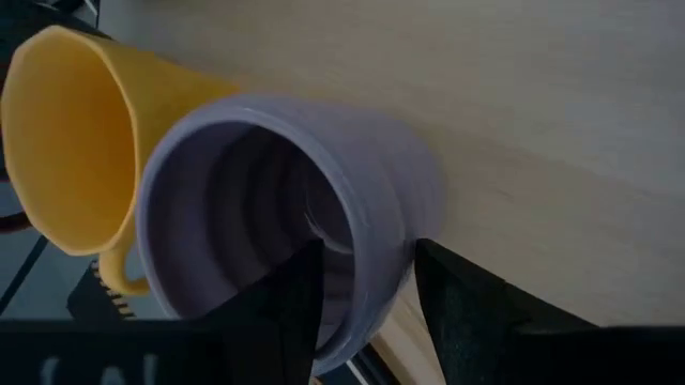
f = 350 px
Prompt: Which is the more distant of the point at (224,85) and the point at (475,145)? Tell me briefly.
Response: Probably the point at (224,85).

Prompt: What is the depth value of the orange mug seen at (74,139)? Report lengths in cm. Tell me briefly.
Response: Maybe 15.1 cm.

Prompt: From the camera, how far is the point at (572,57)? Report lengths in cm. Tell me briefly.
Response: Estimated at 13.8 cm.

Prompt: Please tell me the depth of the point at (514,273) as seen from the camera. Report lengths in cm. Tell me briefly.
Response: It's 15.6 cm away.

